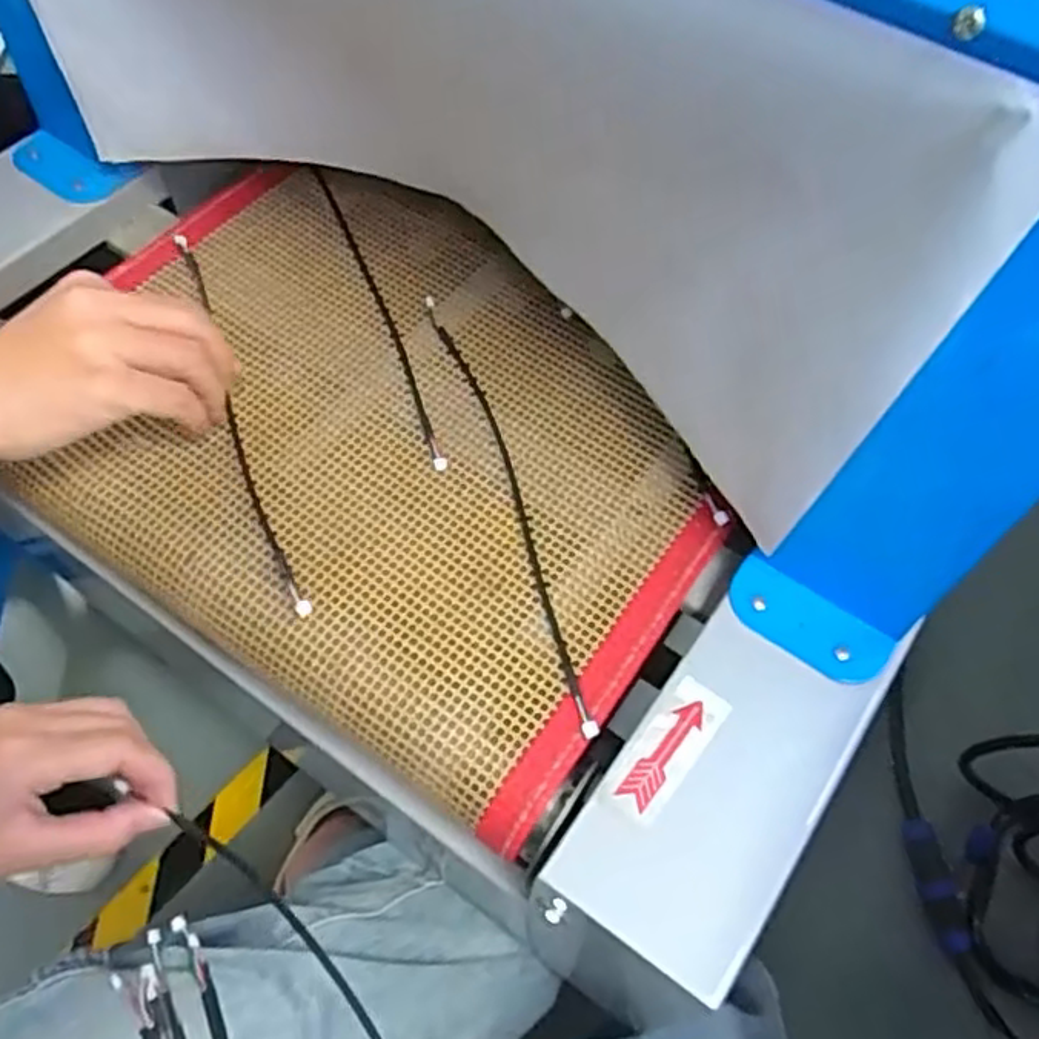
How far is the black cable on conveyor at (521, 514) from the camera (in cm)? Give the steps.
Opposite edges: (432, 297), (596, 737)
Real size ≈ 24.9 cm
Apparent size = √((596 − 432)² + (737 − 297)²) = 470 px
Focal length ≈ 910 px
Distance from the camera = focal length × real size / apparent size = 910 × 24.9 / 470 = 48.2 cm
